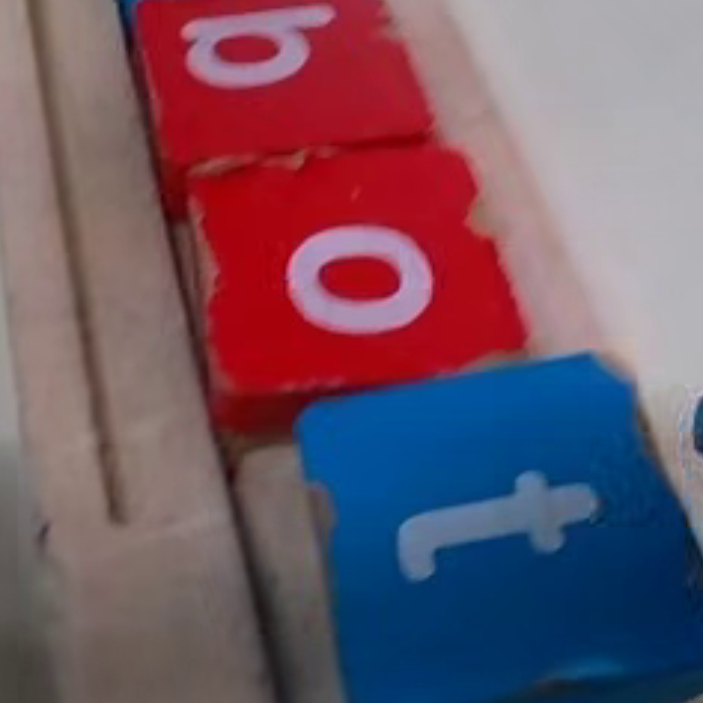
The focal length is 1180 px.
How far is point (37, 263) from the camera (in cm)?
12.8
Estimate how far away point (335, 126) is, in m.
0.128
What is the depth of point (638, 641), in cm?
9.1
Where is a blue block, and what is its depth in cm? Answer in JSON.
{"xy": [516, 570], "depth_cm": 9.4}
